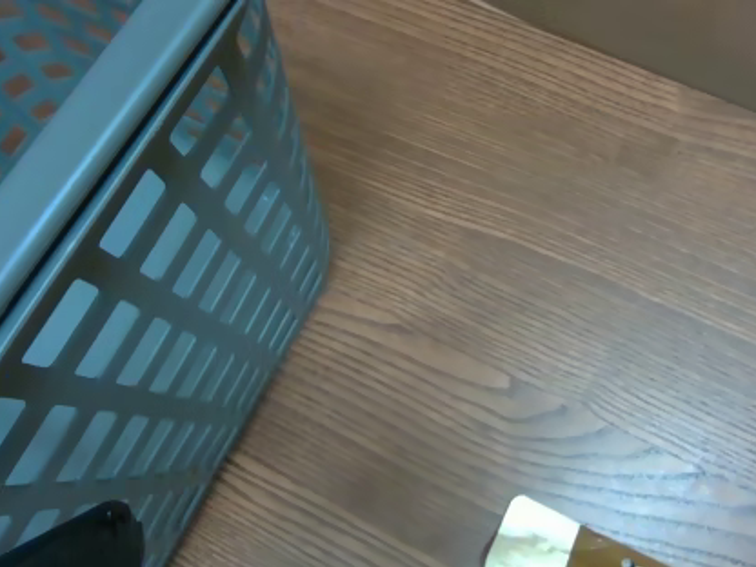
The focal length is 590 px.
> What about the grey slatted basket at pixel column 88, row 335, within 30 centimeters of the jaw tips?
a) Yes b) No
a
